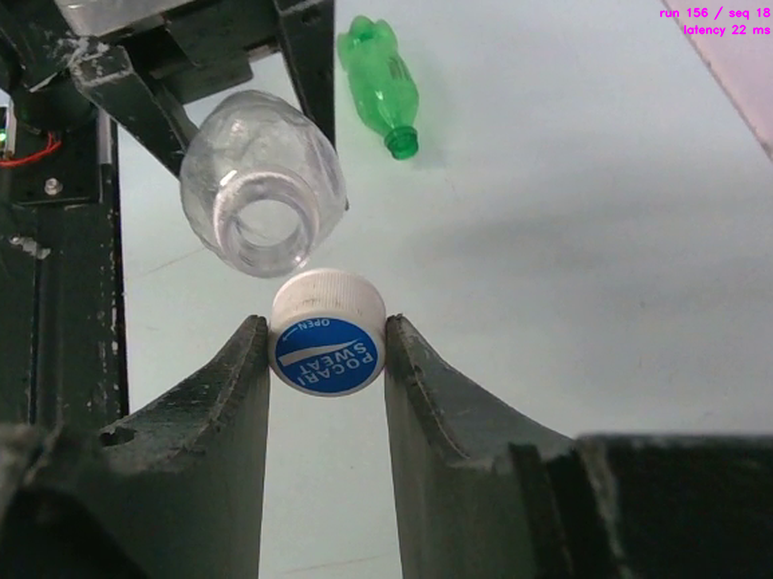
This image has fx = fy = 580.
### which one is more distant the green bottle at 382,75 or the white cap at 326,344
the green bottle

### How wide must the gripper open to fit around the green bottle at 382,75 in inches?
roughly 2 inches

